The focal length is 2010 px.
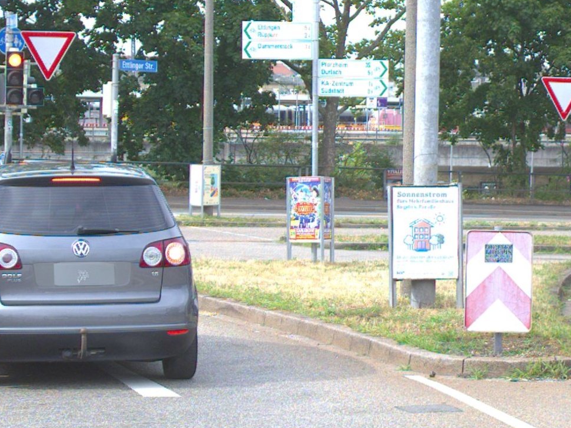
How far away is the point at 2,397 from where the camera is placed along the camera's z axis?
1391cm

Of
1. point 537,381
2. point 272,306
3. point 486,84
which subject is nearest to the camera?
point 537,381

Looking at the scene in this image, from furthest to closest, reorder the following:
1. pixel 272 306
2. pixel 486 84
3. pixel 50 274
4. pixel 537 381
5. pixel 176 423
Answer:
pixel 486 84, pixel 272 306, pixel 537 381, pixel 50 274, pixel 176 423

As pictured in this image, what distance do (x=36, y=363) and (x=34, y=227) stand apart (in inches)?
69.6

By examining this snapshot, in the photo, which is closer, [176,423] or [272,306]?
[176,423]

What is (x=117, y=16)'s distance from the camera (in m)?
54.5

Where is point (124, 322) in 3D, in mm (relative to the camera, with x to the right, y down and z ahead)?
(-1090, 730, 13682)

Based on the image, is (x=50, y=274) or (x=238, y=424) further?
(x=50, y=274)

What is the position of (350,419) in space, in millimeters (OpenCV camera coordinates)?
(407, 1277, 12612)

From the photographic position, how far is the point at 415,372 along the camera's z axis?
15.2m

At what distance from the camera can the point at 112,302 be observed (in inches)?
540

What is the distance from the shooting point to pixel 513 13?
5809cm

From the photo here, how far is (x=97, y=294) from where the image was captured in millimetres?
13731

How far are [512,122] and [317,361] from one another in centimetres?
4550

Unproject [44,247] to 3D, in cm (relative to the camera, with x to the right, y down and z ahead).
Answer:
(-164, 23, 1373)

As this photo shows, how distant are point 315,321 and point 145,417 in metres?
5.73

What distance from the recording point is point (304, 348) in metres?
17.2

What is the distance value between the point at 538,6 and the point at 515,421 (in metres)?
46.0

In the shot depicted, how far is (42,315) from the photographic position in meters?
13.7

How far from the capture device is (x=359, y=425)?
12.3 m

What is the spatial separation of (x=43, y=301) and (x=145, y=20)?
4231cm

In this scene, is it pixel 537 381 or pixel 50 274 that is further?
pixel 537 381

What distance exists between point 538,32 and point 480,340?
43.2 metres
